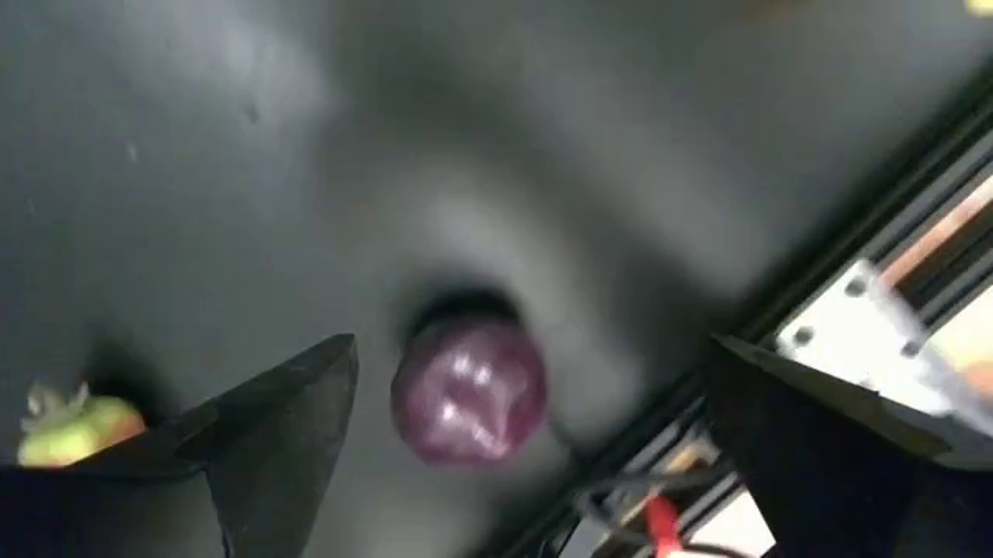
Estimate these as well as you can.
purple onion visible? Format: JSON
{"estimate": true}

